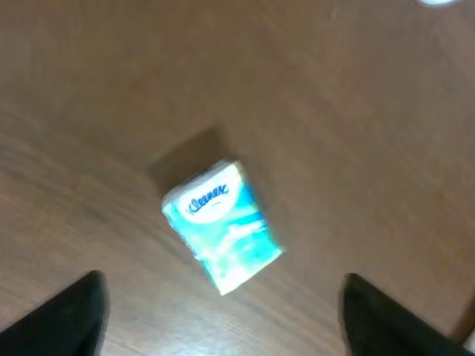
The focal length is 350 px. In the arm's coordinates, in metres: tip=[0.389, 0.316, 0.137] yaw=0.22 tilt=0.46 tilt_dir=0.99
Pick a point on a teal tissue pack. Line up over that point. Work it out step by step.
Teal tissue pack: at (209, 207)
Spot straight below the gripper: (150, 191)
Error right in the picture ~ 0.030 m
Error up in the picture ~ -0.005 m
Picture right, in the arm's axes = (cos(yaw), sin(yaw)) = (cos(0.22), sin(0.22)) = (0.976, 0.218)
Picture up, in the arm's axes = (-sin(yaw), cos(yaw)) = (-0.218, 0.976)
Move = error right * picture right + error up * picture up = 0.030 * (0.976, 0.218) + (-0.005) * (-0.218, 0.976) = (0.030, 0.002) m
New position = tip + move = (0.389, 0.316) + (0.030, 0.002) = (0.419, 0.318) m
Distance to move = sqrt(0.030**2 + 0.002**2) = 0.030 m
Lined up before the move (within 0.02 m)? 0.030 >= 0.02, so no
